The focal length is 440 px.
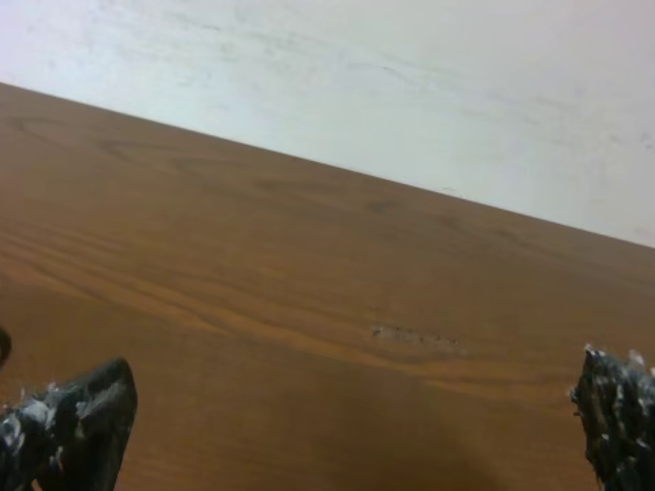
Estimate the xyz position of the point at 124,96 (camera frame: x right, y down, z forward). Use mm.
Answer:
(-276, -204, 612)

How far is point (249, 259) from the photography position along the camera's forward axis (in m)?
0.40

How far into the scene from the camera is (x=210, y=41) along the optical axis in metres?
0.55

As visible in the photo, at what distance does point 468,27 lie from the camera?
493mm

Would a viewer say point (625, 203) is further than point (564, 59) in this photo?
Yes

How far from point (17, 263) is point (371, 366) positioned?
0.28 meters

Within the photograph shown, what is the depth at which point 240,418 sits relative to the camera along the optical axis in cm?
27.0

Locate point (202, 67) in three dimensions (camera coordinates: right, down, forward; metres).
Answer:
(-0.160, -0.229, 0.573)

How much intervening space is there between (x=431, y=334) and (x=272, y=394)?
0.479 ft

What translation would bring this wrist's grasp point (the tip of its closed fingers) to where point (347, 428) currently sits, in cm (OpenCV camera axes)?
(0.9, 8.0, 18.2)

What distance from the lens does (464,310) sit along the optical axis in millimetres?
399

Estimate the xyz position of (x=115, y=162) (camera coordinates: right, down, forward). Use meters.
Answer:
(-0.237, -0.093, 0.504)

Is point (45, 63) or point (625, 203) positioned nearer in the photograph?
point (625, 203)

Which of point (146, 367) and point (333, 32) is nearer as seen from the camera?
point (146, 367)

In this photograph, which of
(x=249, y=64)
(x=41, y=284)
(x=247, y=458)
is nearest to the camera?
(x=247, y=458)

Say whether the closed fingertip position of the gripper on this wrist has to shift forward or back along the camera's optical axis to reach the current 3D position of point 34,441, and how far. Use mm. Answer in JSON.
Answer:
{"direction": "back", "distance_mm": 27}

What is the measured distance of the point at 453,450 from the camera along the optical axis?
277mm

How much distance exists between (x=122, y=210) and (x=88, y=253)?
2.75 inches

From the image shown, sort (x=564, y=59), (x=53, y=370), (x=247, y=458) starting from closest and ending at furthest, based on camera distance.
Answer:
(x=247, y=458)
(x=53, y=370)
(x=564, y=59)

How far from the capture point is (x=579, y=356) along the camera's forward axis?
0.38 m

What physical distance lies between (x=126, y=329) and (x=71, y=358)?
37 millimetres

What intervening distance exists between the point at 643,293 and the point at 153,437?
51.5 cm

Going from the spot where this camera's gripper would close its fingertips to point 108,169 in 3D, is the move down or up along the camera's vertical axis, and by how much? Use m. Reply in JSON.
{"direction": "up", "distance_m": 0.116}

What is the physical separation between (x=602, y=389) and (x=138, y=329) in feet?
0.97

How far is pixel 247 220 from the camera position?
45.6 centimetres

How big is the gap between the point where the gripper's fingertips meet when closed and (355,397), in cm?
21.5

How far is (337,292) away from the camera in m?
0.39
